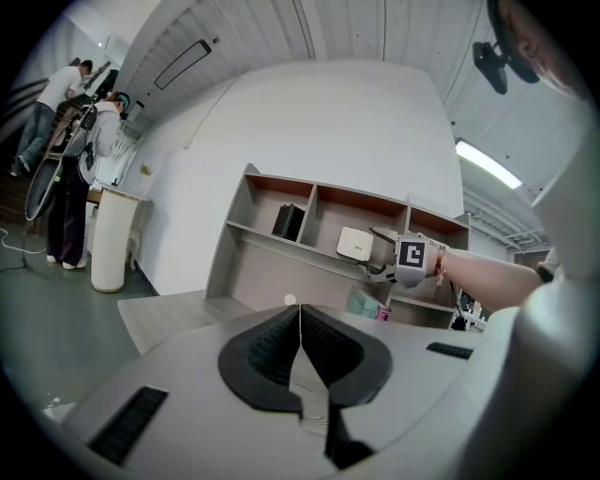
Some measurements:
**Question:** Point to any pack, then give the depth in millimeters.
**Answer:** 354,243, 346mm

